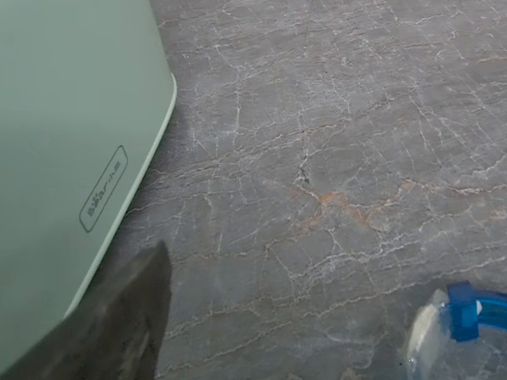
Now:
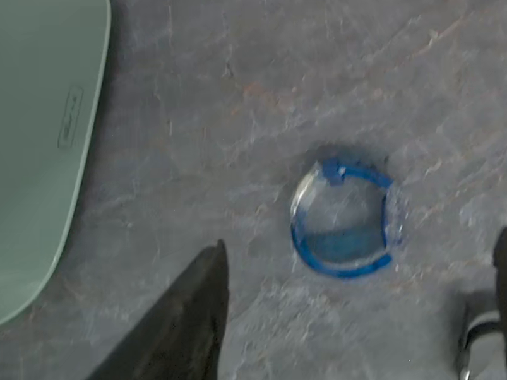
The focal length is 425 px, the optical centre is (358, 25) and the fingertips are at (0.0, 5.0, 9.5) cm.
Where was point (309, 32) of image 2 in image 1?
[402, 141]
